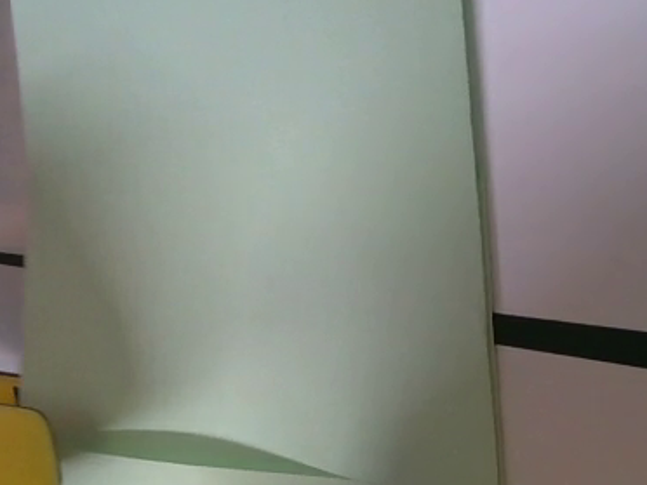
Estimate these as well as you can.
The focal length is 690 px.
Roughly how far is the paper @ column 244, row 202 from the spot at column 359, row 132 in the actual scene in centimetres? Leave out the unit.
3.1

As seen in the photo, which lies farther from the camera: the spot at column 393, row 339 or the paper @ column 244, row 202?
paper @ column 244, row 202

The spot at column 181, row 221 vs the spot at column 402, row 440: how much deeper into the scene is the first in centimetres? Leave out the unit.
4.4

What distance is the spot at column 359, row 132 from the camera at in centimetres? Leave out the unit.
10.5

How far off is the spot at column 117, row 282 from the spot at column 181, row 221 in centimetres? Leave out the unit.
3.4

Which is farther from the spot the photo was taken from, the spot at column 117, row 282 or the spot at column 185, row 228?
spot at column 117, row 282

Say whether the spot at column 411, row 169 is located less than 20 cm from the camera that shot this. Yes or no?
yes

